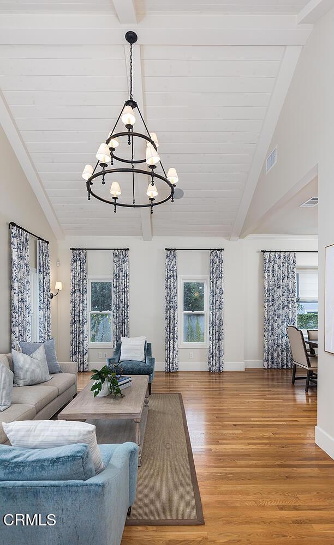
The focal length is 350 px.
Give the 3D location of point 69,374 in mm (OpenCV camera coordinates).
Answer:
(-1397, 1459, 5023)

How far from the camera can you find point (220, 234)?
24.1ft

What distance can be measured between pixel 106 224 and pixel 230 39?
4010mm

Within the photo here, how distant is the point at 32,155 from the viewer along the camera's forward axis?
209 inches

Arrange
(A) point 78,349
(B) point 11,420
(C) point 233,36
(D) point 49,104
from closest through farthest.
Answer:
(B) point 11,420, (C) point 233,36, (D) point 49,104, (A) point 78,349

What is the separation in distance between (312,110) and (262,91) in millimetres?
980

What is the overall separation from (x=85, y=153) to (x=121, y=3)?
2.29 m

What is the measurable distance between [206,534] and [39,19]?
481 cm

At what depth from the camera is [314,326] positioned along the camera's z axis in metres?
8.09

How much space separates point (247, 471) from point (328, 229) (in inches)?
94.8

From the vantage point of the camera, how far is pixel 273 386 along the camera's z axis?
20.0 feet

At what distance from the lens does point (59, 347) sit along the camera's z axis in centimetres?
726

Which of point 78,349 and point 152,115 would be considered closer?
point 152,115

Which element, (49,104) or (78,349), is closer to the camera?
(49,104)

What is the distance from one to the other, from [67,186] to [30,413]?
148 inches

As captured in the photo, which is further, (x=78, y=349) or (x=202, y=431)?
(x=78, y=349)

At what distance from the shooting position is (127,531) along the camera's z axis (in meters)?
2.30

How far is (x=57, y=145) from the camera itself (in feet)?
17.0

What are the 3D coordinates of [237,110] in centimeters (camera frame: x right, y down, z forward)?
(94, -216, 471)

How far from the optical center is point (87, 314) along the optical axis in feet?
24.4

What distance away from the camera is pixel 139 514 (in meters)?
2.47

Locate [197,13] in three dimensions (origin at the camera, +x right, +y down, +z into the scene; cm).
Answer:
(31, -268, 364)

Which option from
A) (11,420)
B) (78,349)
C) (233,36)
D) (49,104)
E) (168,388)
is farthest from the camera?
(78,349)
